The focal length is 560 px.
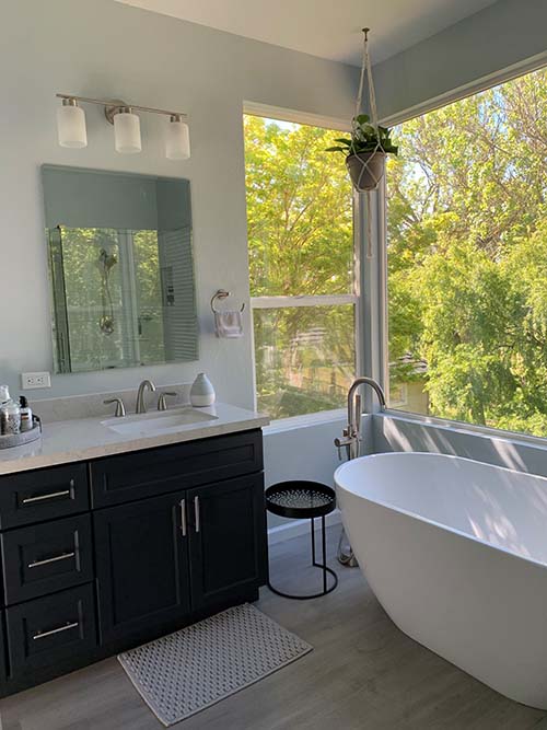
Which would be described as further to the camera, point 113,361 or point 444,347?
point 444,347

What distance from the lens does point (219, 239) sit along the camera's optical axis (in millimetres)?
2992

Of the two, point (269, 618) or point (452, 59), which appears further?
point (452, 59)

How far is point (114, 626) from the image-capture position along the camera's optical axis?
220 centimetres

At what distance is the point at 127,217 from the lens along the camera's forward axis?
272cm

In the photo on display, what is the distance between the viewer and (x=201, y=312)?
2.96m

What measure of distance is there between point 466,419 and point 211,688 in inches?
75.9

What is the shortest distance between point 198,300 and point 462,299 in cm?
145

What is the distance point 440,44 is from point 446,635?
294 centimetres

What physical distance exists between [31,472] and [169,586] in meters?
0.75

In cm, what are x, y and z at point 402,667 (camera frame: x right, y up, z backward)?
(49, -116, -214)

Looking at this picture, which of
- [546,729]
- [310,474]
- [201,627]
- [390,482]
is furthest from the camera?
[310,474]

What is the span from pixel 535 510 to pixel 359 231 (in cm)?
201

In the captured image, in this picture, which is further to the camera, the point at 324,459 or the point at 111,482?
the point at 324,459

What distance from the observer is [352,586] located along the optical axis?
9.03 ft

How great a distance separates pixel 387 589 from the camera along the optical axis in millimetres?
2266

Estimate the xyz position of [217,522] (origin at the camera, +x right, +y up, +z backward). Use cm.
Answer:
(-24, -68, -243)

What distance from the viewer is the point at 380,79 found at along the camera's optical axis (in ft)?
11.3

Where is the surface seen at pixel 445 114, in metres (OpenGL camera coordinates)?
(0.97, 1.41, -3.15)

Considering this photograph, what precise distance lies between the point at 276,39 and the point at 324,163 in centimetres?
73

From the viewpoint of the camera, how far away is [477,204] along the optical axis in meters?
3.00

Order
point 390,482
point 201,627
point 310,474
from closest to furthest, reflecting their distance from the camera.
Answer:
1. point 201,627
2. point 390,482
3. point 310,474

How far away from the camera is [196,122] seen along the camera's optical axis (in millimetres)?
2885
